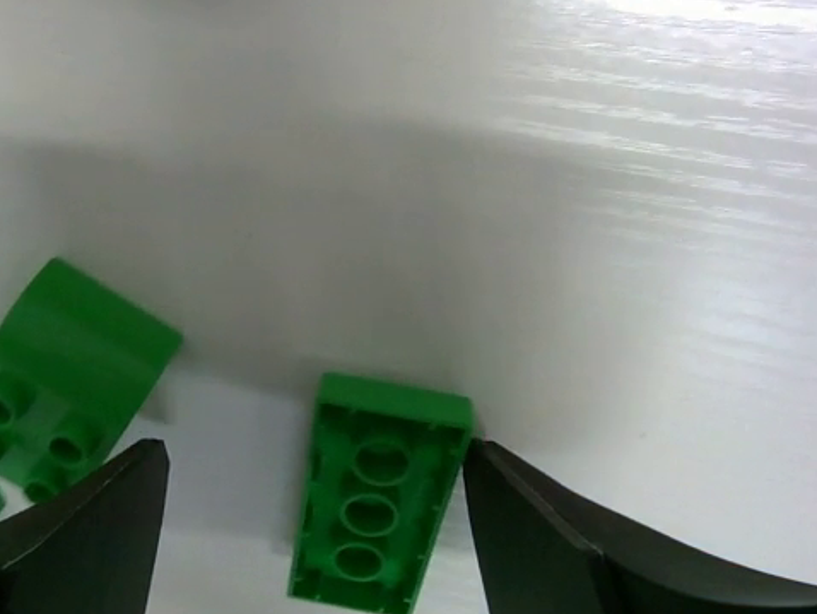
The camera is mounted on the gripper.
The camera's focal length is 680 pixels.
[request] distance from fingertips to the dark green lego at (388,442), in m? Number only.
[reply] 0.021
